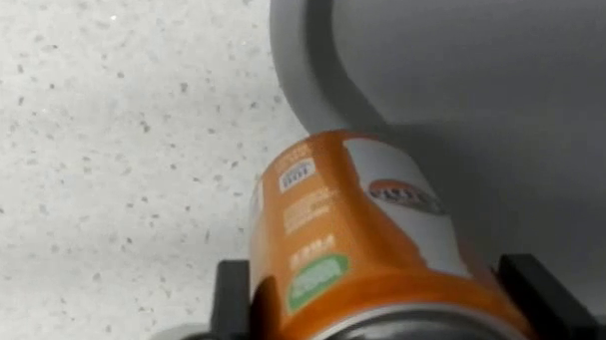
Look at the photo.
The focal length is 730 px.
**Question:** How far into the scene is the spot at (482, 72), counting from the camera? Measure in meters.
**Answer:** I'd estimate 0.256 meters.

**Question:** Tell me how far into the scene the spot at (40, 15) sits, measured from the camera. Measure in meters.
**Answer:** Close to 0.241 meters.

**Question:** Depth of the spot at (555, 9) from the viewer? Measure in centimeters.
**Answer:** That's 25.0 centimeters.

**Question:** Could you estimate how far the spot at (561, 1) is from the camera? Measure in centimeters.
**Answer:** 24.9 centimeters from the camera.

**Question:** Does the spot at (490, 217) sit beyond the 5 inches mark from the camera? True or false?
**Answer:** True

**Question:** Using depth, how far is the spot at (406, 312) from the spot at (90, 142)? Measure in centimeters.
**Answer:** About 16.6 centimeters.

